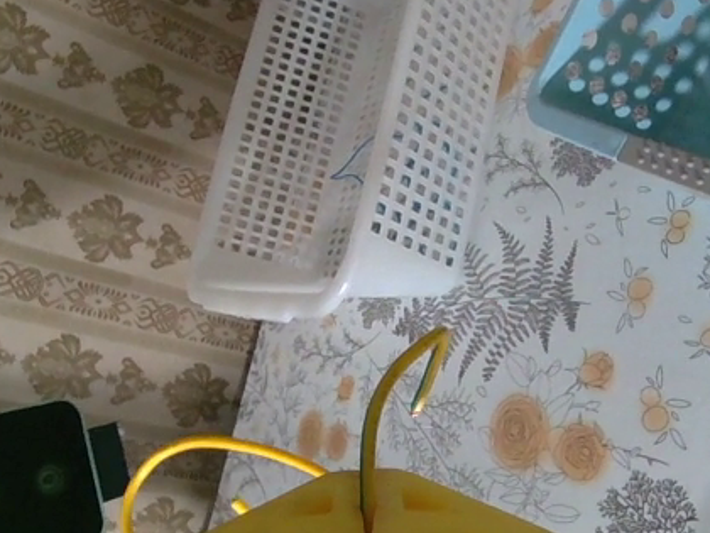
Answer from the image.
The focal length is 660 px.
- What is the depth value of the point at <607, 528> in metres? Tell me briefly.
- The range from the camera to the point at <607, 528> is 0.294 metres.
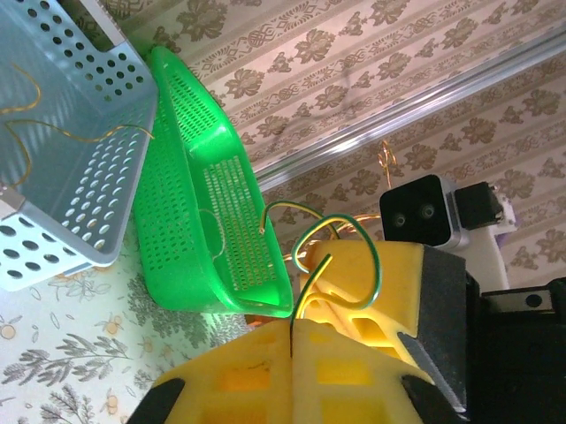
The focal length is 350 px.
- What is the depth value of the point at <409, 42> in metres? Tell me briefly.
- The range from the camera to the point at <409, 42> is 0.641 metres.
